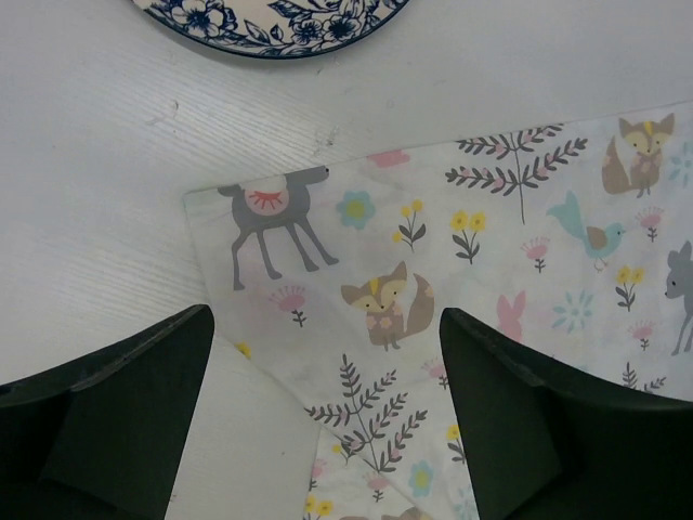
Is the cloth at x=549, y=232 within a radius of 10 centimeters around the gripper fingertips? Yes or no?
No

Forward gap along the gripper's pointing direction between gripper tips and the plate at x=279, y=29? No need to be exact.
~7 inches

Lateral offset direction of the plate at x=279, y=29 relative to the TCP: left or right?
Left

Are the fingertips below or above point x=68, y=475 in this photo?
Above

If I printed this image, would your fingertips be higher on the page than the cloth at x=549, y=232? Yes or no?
No

